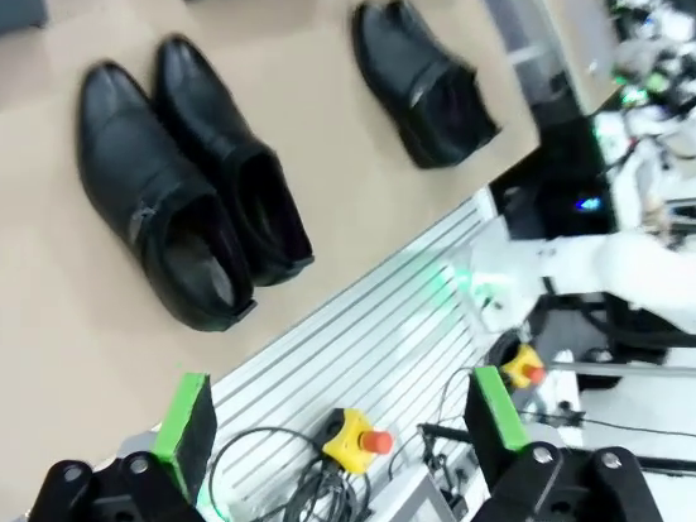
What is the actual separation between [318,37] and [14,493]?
0.629 m

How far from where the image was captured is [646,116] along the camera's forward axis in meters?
1.522

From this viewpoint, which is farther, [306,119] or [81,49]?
[306,119]

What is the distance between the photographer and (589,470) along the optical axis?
9.6 centimetres

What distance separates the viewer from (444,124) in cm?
59.4

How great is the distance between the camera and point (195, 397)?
130 millimetres

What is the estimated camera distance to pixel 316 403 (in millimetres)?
691

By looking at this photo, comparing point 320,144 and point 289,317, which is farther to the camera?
point 320,144

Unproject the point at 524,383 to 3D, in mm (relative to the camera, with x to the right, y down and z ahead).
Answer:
(406, 282, 975)

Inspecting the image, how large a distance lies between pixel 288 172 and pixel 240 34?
0.176 meters

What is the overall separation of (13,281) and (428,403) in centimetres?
74.9

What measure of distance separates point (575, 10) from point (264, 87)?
1.839 metres

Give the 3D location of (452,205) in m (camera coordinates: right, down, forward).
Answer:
(0.167, -0.088, 0.714)

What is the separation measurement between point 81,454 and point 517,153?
2.912 ft

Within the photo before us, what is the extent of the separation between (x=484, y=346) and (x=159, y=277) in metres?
0.785

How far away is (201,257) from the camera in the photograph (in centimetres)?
36.6

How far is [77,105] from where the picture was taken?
0.362 meters

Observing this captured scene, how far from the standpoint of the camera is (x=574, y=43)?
1.545 meters

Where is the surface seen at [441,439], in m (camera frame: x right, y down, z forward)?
(0.188, 0.358, 0.863)

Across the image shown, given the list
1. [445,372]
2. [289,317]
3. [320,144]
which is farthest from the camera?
[445,372]

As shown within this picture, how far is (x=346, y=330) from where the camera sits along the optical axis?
0.741m

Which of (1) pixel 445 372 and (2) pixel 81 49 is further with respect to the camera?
(1) pixel 445 372

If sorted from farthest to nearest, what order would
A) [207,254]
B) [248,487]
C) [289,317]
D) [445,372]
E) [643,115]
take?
1. [643,115]
2. [445,372]
3. [248,487]
4. [289,317]
5. [207,254]
